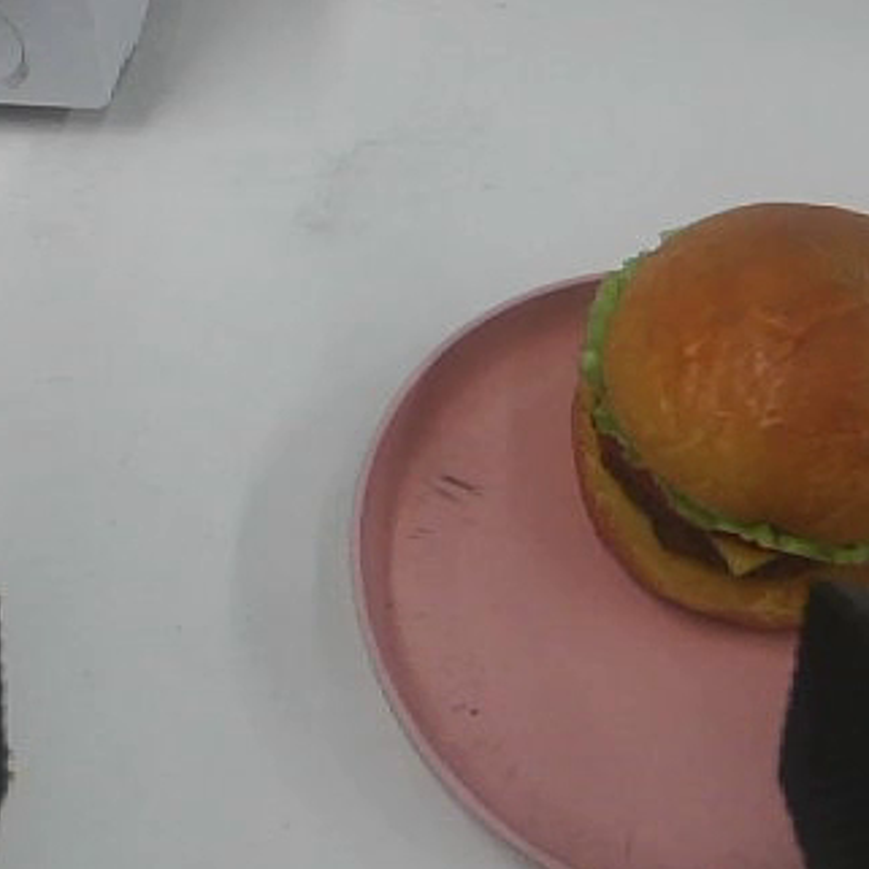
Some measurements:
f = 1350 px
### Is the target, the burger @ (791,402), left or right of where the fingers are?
Right, as far as I can tell.

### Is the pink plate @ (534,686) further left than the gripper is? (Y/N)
N

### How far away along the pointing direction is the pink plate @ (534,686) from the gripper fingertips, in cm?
About 21.0 centimeters.

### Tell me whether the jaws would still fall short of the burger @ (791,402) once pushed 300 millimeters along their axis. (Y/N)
N

